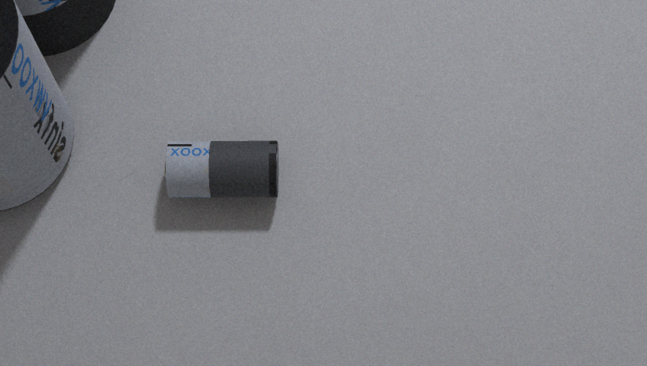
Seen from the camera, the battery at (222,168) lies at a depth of 0.473 meters.
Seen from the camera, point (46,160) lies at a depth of 0.473 meters.
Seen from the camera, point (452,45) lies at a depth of 0.524 meters.
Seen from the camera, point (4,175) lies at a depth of 0.455 meters.
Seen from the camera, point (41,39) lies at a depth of 0.504 meters.
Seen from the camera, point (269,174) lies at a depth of 0.473 meters.
